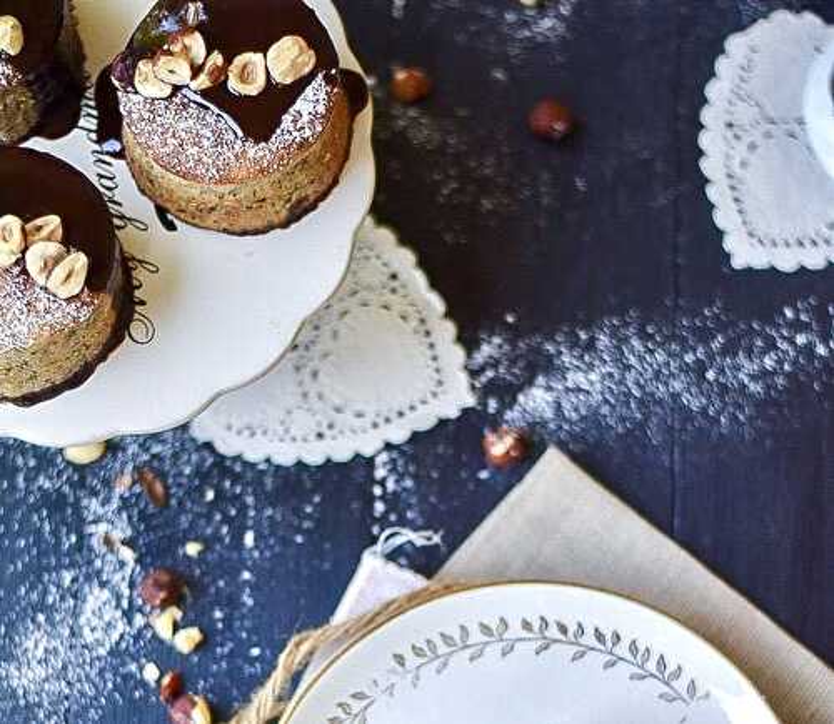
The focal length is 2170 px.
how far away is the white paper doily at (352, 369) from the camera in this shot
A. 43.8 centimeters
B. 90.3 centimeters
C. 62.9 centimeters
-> B.
